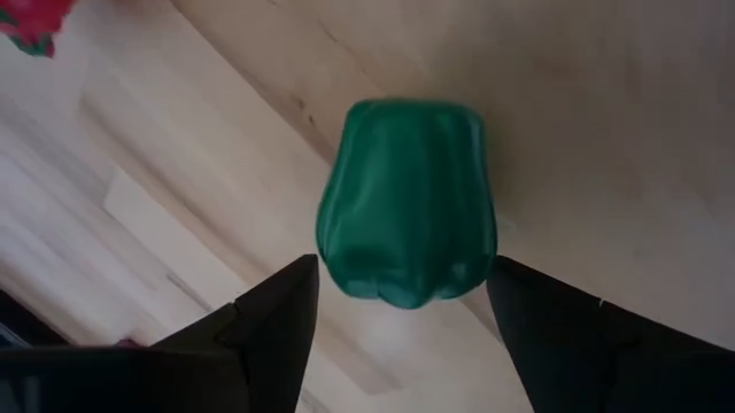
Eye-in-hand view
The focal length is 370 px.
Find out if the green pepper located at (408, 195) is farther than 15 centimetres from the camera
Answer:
nope
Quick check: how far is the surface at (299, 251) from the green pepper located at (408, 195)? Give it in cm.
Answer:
9 centimetres
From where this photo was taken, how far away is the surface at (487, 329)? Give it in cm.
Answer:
15 centimetres
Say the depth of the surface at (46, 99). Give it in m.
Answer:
0.17 metres
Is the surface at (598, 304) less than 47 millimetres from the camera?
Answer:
nope
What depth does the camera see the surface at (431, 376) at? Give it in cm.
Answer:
18 centimetres
